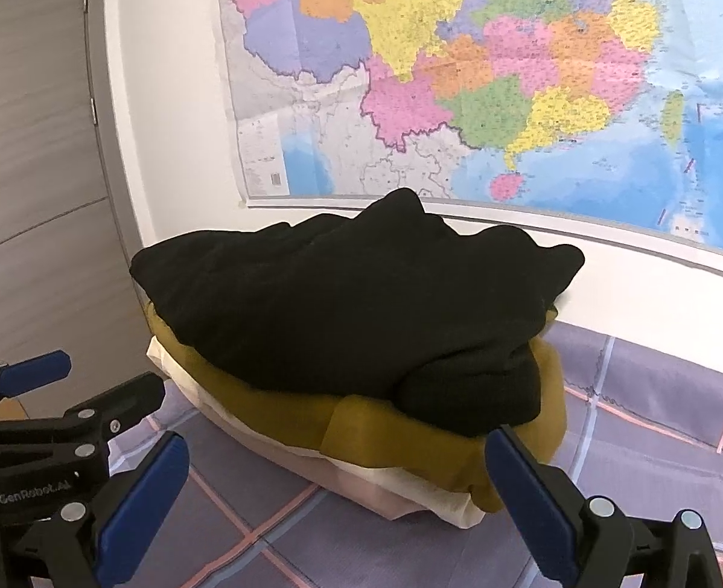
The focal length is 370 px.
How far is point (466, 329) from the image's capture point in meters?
0.187

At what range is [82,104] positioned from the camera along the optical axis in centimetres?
91.3

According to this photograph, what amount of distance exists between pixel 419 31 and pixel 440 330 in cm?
33.8

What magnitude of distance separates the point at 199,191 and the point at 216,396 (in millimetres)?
715

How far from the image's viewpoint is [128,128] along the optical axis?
1.066 metres

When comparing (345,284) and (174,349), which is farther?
(174,349)

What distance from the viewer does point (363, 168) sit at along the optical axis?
1.530ft

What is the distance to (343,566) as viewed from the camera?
0.624 ft

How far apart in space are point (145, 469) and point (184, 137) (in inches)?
36.49

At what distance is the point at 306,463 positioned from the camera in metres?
0.249

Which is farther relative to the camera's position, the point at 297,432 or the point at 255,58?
the point at 255,58

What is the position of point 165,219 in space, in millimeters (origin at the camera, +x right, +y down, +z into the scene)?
(-635, -256, 1082)

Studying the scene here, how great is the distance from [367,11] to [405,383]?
42.5 centimetres

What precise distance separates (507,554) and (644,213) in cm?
29.8

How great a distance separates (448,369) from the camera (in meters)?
0.179

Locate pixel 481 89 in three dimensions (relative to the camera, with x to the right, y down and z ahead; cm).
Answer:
(12.2, -20.6, 32.0)

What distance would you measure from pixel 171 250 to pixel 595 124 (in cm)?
47.1

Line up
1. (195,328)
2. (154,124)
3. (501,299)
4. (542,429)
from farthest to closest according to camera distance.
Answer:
(154,124) → (195,328) → (501,299) → (542,429)

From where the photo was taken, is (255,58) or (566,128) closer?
(566,128)

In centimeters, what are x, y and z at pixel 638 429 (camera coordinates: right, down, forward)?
(25.0, 11.2, 24.7)

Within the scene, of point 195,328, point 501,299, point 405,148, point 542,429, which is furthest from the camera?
point 405,148

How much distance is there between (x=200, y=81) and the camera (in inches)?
26.11

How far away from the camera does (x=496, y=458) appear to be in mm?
100
